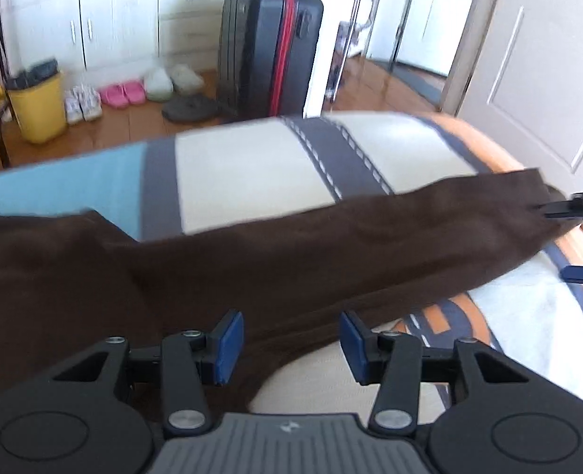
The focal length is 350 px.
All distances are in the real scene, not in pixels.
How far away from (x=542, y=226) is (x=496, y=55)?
1.38m

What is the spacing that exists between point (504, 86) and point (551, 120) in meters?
0.28

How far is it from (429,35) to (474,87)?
3.524 ft

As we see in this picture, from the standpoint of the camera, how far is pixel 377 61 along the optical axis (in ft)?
7.17

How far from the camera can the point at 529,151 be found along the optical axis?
3.905 feet

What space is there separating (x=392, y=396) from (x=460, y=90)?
1828mm

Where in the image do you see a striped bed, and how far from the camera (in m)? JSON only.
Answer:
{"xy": [264, 166], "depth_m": 0.310}

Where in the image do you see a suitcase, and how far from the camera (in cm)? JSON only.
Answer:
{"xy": [270, 53], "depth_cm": 86.7}

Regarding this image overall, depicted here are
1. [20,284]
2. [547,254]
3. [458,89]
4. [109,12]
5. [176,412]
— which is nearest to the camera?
[176,412]

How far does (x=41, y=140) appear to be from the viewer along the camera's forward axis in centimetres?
100.6

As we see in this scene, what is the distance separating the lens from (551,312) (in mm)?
226

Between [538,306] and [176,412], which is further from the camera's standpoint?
[538,306]

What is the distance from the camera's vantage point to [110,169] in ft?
0.95

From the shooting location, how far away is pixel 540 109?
1086mm

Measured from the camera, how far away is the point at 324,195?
0.29 meters

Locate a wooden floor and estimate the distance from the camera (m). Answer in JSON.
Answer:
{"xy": [131, 126], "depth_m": 1.153}

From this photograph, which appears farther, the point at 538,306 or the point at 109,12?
the point at 109,12

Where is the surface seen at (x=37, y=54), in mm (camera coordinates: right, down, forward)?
(-1058, -764, 1022)

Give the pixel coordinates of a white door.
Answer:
[565,53]

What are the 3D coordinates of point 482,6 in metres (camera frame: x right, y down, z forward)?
(0.911, -1.099, 1.214)

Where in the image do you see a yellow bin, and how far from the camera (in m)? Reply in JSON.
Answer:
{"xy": [37, 103], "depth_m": 0.902}

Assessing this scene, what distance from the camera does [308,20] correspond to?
0.83 metres
